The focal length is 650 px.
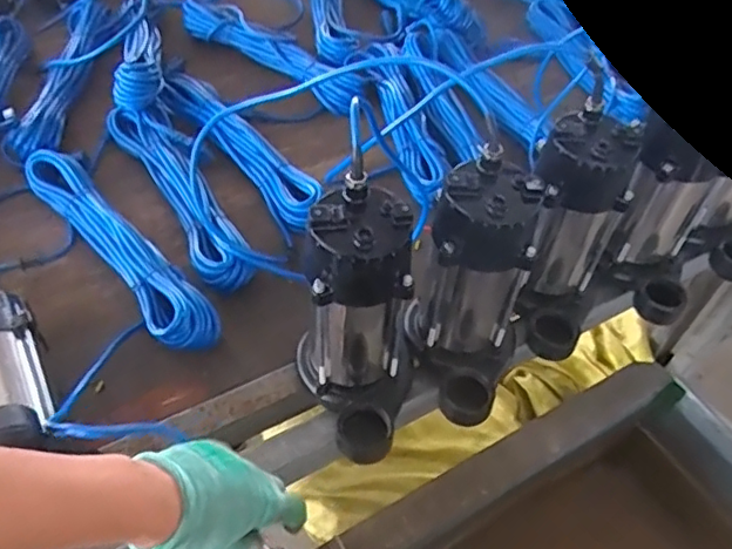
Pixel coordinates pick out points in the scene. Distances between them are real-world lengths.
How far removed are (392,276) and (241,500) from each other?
21.1cm

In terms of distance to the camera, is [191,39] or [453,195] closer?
[453,195]

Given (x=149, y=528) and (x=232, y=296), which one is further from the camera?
(x=232, y=296)

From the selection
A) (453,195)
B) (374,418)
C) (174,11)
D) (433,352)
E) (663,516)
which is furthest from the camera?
(174,11)

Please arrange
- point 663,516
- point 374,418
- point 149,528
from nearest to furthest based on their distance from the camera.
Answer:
point 149,528, point 374,418, point 663,516

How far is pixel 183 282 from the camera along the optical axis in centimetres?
73.1

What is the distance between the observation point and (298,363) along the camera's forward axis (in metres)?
0.682

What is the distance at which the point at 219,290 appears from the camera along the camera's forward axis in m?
0.737

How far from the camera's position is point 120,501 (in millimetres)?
417

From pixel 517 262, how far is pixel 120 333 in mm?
425

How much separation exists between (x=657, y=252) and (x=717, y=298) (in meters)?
0.527

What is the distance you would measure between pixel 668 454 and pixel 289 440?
480mm

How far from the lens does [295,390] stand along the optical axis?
0.691 m

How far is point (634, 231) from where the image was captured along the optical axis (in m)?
0.745

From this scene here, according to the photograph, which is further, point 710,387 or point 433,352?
point 710,387

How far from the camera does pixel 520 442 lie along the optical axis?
0.663 meters

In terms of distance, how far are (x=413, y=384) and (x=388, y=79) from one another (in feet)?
1.622

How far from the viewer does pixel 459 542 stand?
713mm

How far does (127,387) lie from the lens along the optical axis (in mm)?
680

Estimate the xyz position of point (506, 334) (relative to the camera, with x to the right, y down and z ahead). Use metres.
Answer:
(0.146, 0.063, 0.681)

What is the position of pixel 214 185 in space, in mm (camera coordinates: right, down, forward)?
(-200, -117, 860)

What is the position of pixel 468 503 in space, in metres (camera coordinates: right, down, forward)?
(0.099, 0.222, 0.633)

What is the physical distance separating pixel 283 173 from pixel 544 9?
23.95 inches
